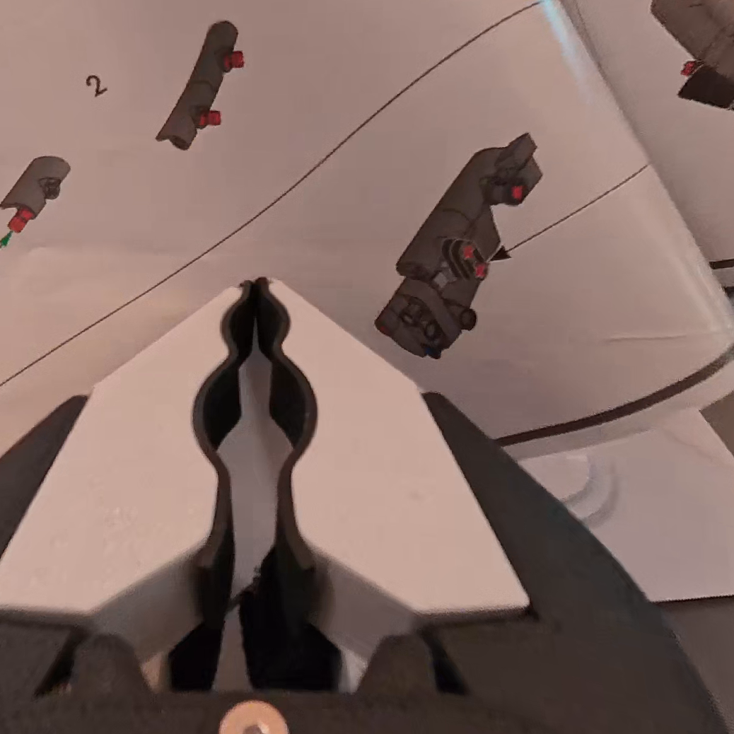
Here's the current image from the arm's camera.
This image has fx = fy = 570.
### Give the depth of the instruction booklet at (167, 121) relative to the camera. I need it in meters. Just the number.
0.132

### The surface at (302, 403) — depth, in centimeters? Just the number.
9.7

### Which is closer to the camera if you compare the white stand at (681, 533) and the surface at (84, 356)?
surface at (84, 356)

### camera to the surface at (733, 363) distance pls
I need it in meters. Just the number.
0.142

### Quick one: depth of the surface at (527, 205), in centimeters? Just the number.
13.6

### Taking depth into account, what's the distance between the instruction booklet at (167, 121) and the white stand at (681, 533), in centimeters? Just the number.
33.7

